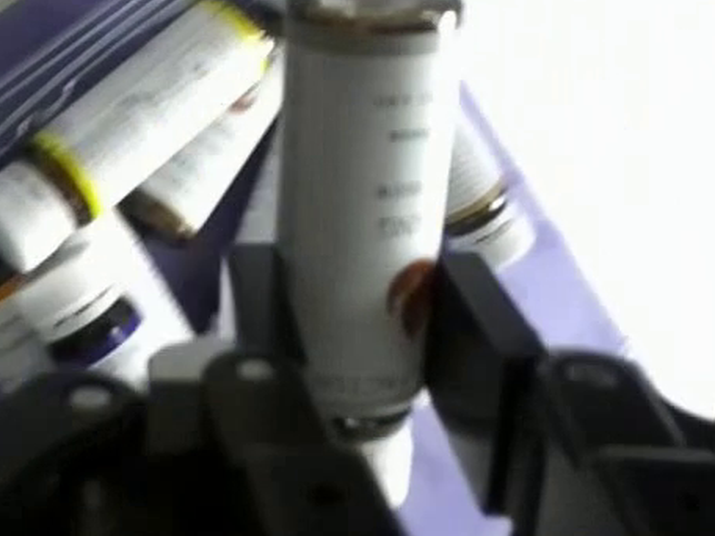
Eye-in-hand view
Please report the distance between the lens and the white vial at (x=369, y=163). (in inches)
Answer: Approximately 6.2 in.
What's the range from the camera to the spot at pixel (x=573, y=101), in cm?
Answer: Approximately 36.1 cm.
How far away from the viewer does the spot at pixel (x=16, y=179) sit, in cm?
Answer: Close to 23.8 cm.
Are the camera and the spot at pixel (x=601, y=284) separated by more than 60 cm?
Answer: No.
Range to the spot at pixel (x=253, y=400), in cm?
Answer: Somewhere near 12.3 cm.
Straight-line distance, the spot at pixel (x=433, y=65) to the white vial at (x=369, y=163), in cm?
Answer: Just about 1.6 cm.
